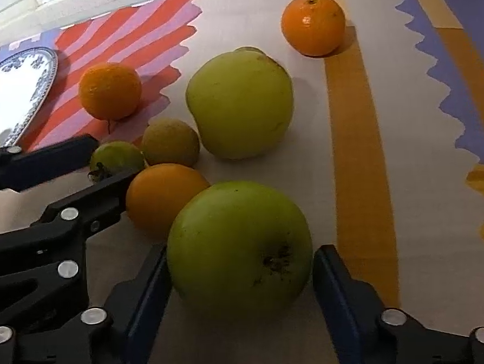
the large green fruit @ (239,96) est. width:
45 mm
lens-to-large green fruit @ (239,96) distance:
134 mm
